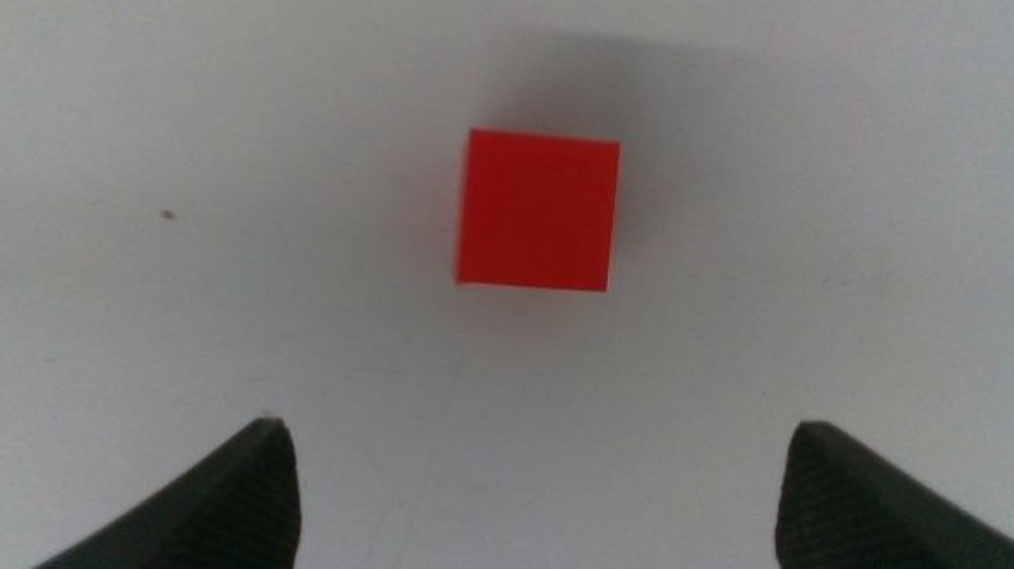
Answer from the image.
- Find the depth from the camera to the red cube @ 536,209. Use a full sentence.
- From the viewpoint of this photo, the red cube @ 536,209 is 251 millimetres away.
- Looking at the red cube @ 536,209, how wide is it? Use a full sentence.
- The span of the red cube @ 536,209 from edge to edge is 49 millimetres.
